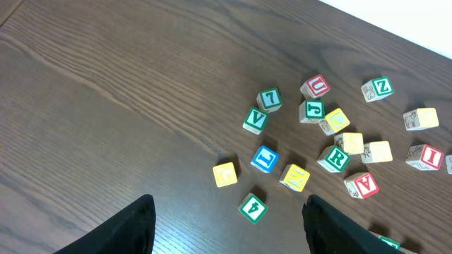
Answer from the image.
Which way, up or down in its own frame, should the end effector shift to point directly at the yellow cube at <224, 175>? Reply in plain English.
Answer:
In the gripper's frame, the vertical direction toward the yellow cube at <224, 175> is down.
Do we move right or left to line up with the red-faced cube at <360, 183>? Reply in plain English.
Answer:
The answer is right.
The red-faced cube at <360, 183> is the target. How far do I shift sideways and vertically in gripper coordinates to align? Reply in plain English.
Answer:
It's 7.6 inches right and 5.8 inches down in the gripper's frame.
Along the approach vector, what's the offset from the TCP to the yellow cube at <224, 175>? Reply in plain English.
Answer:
Approx. 7.7 inches.
